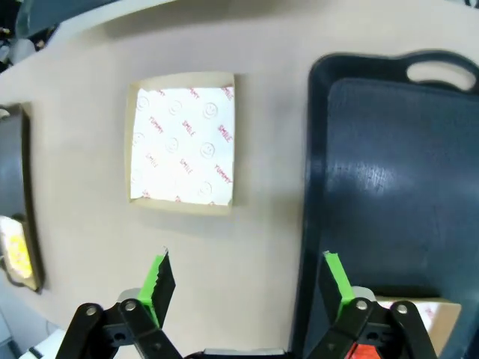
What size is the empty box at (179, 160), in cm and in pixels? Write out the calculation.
Physical size ≈ 15.2 cm
Opposite edges: (178, 211), (181, 73)
Size in pixels = √((181 - 178)² + (211 - 73)²) = 138 px
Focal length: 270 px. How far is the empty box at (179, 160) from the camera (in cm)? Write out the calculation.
Distance = focal length × physical size / size in pixels = 270 × 15.2 / 138 = 29.7 cm
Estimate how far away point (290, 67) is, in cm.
25.7
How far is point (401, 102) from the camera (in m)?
0.230
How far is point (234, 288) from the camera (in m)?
0.309
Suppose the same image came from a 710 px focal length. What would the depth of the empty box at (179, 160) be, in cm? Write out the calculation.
Distance = focal length × physical size / size in pixels = 710 × 15.2 / 138 = 78.2 cm
